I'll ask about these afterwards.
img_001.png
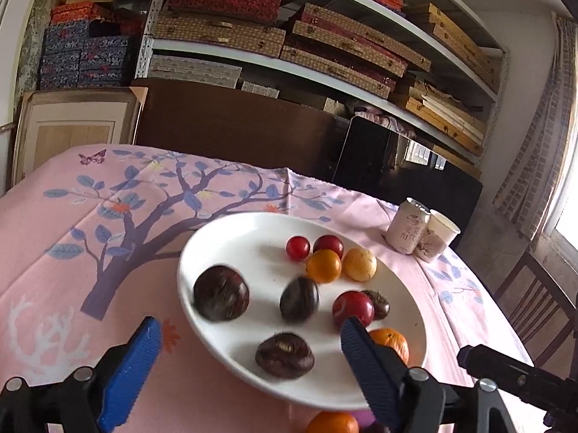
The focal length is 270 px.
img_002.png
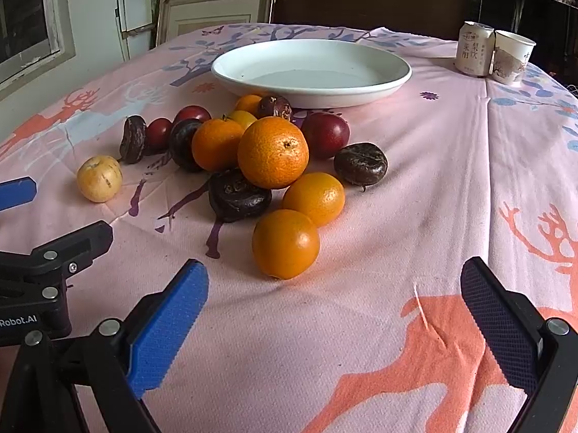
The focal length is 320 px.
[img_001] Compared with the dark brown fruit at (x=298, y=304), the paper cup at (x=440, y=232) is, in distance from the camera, farther.
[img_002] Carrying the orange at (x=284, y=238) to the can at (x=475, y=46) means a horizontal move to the right in the frame.
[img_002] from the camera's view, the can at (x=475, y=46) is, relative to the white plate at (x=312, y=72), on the right.
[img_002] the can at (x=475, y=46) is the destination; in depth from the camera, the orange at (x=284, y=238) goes farther
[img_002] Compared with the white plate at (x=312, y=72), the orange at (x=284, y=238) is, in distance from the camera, closer.
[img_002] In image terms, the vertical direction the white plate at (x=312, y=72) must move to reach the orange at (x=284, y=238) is down.
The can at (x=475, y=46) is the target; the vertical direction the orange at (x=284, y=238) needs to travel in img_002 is up.
